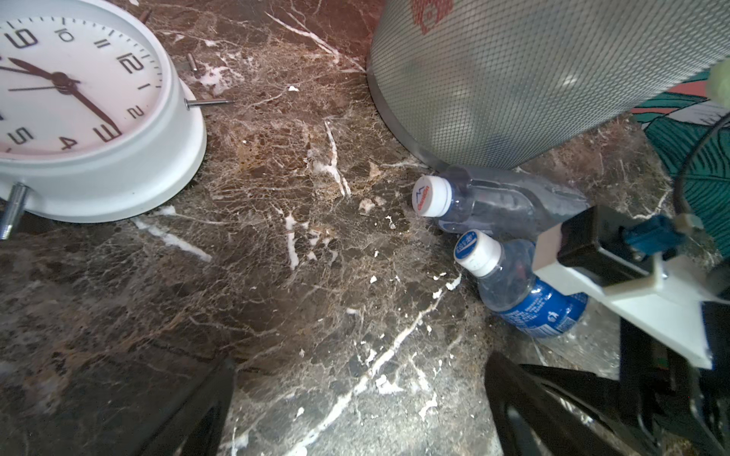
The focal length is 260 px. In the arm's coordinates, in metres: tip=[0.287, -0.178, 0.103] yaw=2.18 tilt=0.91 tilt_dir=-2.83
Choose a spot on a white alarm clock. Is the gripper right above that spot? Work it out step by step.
White alarm clock: at (79, 99)
Where the gripper would land: (308, 352)
Gap right in the picture ≈ -0.136 m
Gap up in the picture ≈ 0.118 m
Picture right, in the arm's axes = (cos(yaw), sin(yaw)) = (cos(2.18), sin(2.18)) = (-0.572, 0.820)
Picture up, in the arm's axes = (-sin(yaw), cos(yaw)) = (-0.820, -0.572)
Move = gap right * picture right + gap up * picture up = -0.136 * (-0.572, 0.820) + 0.118 * (-0.820, -0.572) = (-0.019, -0.179) m
Goal = tip + move = (0.287, -0.178) + (-0.019, -0.179) = (0.268, -0.357) m
Length of the move = sqrt((-0.019)^2 + (-0.179)^2) = 0.180 m
Lined up (within 0.02 m)? 0.180 >= 0.02, so no
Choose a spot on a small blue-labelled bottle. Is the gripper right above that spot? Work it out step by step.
Small blue-labelled bottle: at (529, 300)
Where the gripper would land: (308, 352)
Gap right in the picture ≈ 0.148 m
Gap up in the picture ≈ 0.031 m
Picture right, in the arm's axes = (cos(yaw), sin(yaw)) = (cos(2.18), sin(2.18)) = (-0.572, 0.820)
Picture up, in the arm's axes = (-sin(yaw), cos(yaw)) = (-0.820, -0.572)
Move = gap right * picture right + gap up * picture up = 0.148 * (-0.572, 0.820) + 0.031 * (-0.820, -0.572) = (-0.110, 0.104) m
Goal = tip + move = (0.287, -0.178) + (-0.110, 0.104) = (0.177, -0.074) m
Length of the move = sqrt((-0.110)^2 + 0.104^2) = 0.151 m
Lined up (within 0.02 m)? 0.151 >= 0.02, so no
